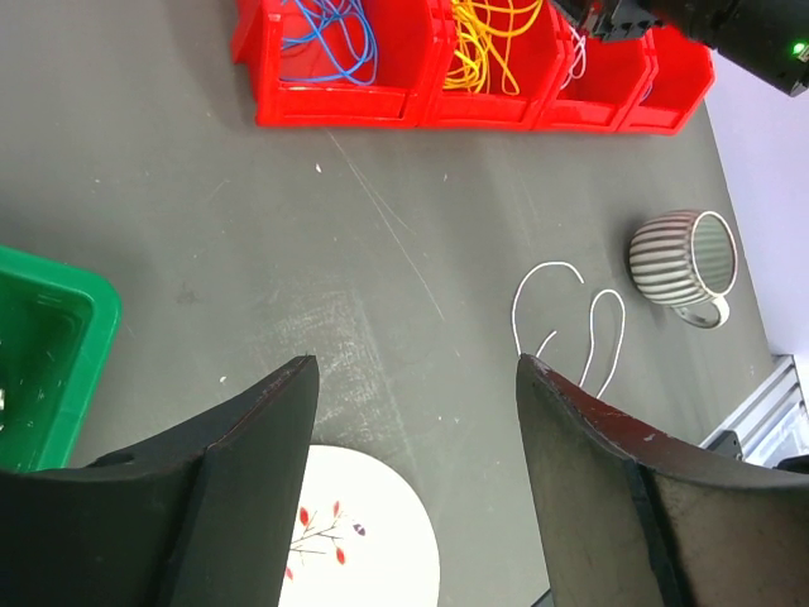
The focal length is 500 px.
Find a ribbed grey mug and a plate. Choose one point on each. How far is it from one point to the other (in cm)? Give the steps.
Ribbed grey mug: pixel (684, 256), depth ≈ 47.3 cm
Plate: pixel (363, 549), depth ≈ 33.9 cm
Difference across the image ≈ 36.7 cm
Depth difference = 47.3 − 33.9 = 13.4 cm
Straight-line distance = √(difference across the image² + depth difference²) = √(36.7² + 13.4²) = 39.1 cm
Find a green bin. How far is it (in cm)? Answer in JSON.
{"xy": [60, 316], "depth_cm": 25.4}
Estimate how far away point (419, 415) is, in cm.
38.1
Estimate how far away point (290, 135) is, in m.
0.346
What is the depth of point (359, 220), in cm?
36.9
